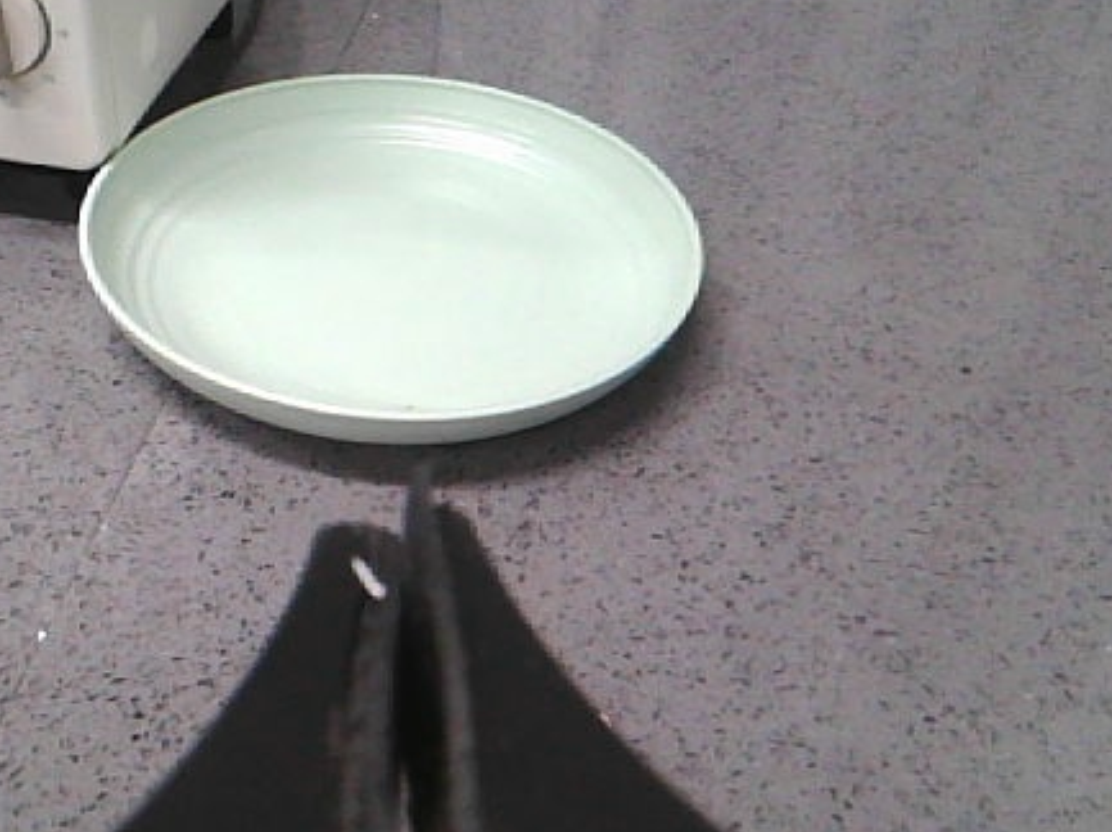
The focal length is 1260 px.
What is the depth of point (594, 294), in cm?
41.1
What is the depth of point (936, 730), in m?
0.29
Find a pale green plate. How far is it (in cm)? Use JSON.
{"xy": [394, 252], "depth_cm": 43.0}
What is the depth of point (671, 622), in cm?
31.0
